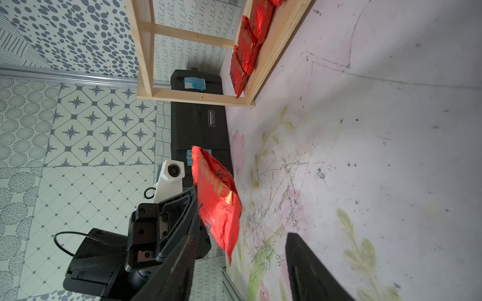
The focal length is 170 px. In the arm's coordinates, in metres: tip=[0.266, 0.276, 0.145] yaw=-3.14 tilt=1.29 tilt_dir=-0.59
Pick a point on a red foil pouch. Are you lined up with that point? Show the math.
Red foil pouch: at (246, 41)
Where the gripper would land if lowered straight down: (391, 220)
Gap right in the image ~ -0.158 m
Gap up in the image ~ 0.240 m
Image right, in the arm's axes = (cos(yaw), sin(yaw)) = (cos(-3.14), sin(-3.14)) = (-1.000, -0.002)
Image up, in the arm's axes = (-sin(yaw), cos(yaw)) = (0.002, -1.000)
Move = gap right * image right + gap up * image up = -0.158 * (-1.000, -0.002) + 0.240 * (0.002, -1.000) = (0.158, -0.240) m
Goal = tip + move = (0.266, 0.276) + (0.158, -0.240) = (0.424, 0.036) m
Distance to move = sqrt(0.158**2 + (-0.240)**2) = 0.287 m
Lined up (within 0.02 m)? 0.287 >= 0.02, so no
